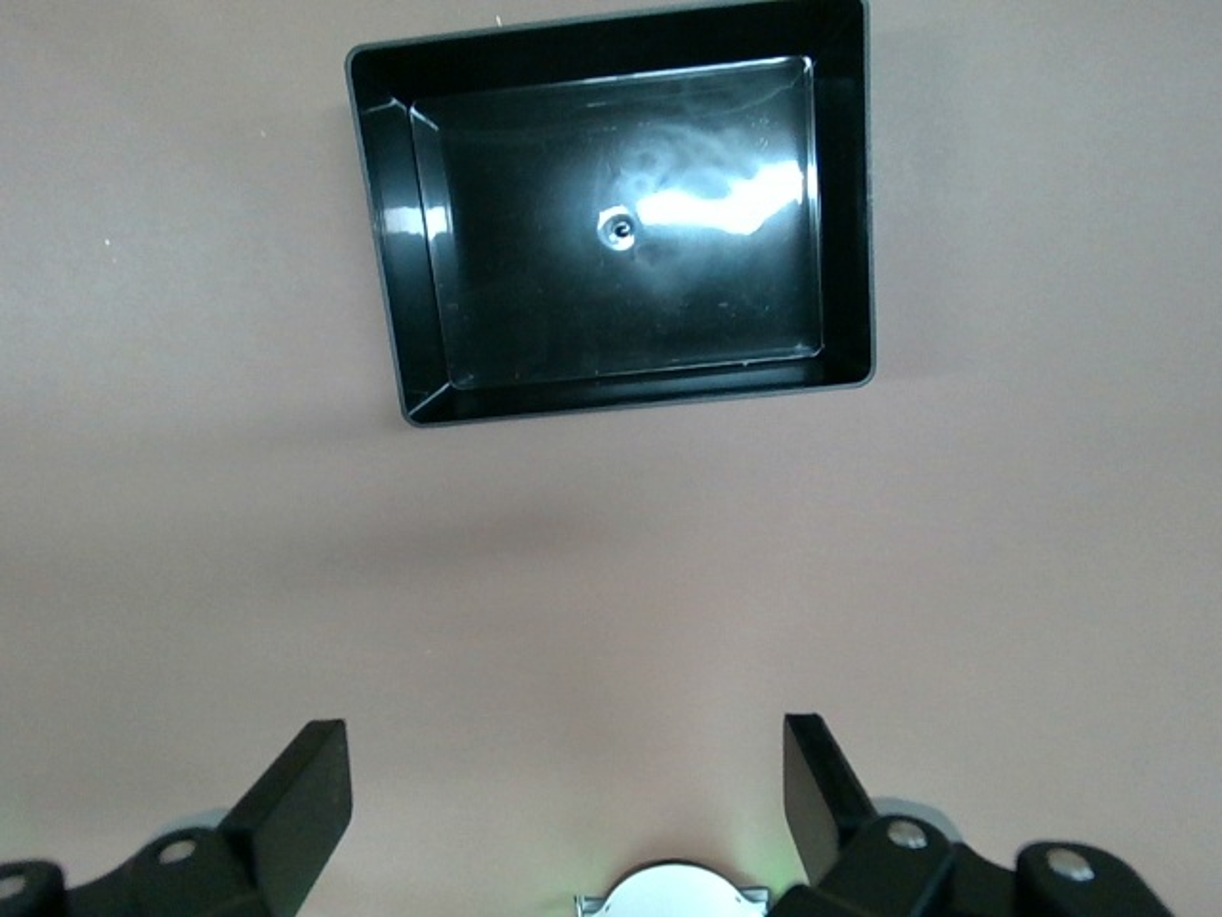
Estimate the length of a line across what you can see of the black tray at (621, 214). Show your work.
Physical size: about 33.0 cm
Edge pixels: (375, 233), (865, 187)
Apparent size = sqrt((865 - 375)^2 + (233 - 187)^2) = 492 px
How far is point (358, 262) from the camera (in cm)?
58.1
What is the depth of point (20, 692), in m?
0.684
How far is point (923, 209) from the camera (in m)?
0.553
